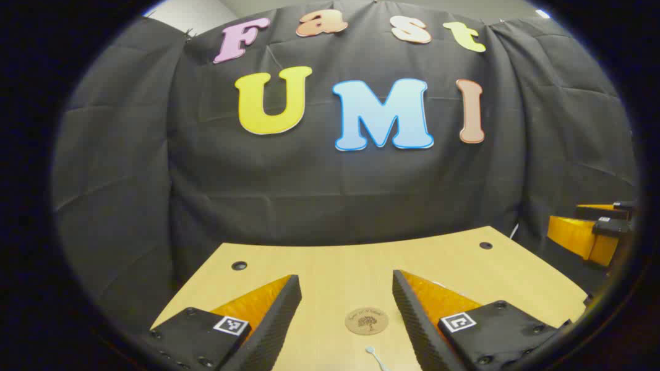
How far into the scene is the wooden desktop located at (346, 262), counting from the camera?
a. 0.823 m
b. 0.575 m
b
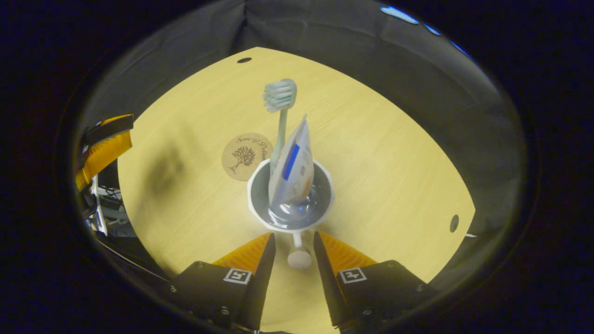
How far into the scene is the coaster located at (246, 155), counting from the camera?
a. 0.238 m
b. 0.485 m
a
